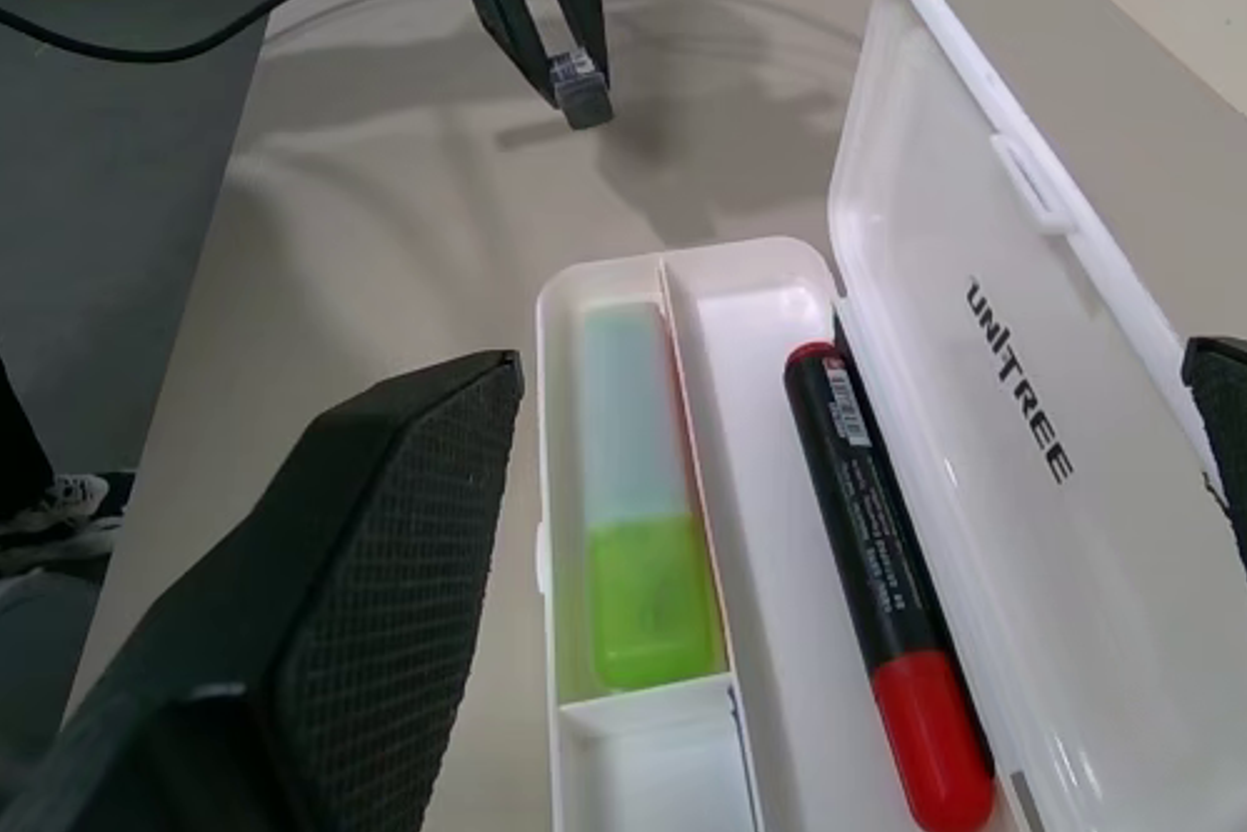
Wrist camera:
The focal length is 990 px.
In the image, which direction should the red-capped black marker @ (943, 768) be nudged to increase its distance from the pale green marker @ (653, 600), left or right?
A. right
B. left
=> A
From which side of the photo should a sideways-moving cover start so that the pale green marker @ (653, 600) stays visible longer than the red-capped black marker @ (943, 768), right or left?
A. right
B. left
=> A
Using screen coordinates where y increases downward, is the dy needed to move a cursor from the pale green marker @ (653, 600) to the red-capped black marker @ (943, 768) positive or negative?
A. negative
B. positive
=> B
